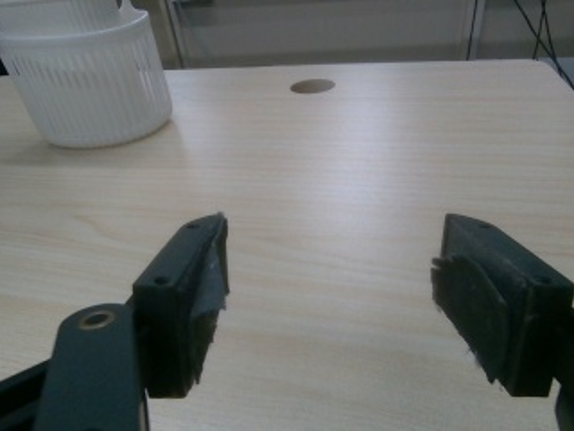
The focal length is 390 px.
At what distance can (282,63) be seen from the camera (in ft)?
5.533

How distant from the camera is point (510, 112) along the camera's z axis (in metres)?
0.324

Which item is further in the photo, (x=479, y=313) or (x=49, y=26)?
(x=49, y=26)

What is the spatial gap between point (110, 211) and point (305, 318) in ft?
0.540

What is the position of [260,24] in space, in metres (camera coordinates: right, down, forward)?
(-0.106, -0.788, 1.607)

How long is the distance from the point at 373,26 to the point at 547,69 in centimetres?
125.0

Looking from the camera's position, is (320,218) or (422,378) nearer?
(422,378)

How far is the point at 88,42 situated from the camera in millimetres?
302

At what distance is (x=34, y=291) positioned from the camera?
0.690 ft

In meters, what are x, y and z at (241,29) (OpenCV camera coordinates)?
(-0.191, -0.781, 1.642)

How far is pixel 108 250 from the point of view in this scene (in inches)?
9.15

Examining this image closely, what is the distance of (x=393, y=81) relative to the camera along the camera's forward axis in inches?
16.19

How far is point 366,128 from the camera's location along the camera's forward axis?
326 millimetres

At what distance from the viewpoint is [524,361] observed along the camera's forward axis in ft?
0.227

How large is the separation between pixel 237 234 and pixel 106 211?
0.101 m

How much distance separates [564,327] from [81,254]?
23.7 centimetres

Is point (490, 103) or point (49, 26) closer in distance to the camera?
point (49, 26)

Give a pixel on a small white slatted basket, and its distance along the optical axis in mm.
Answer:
(85, 85), 317 mm
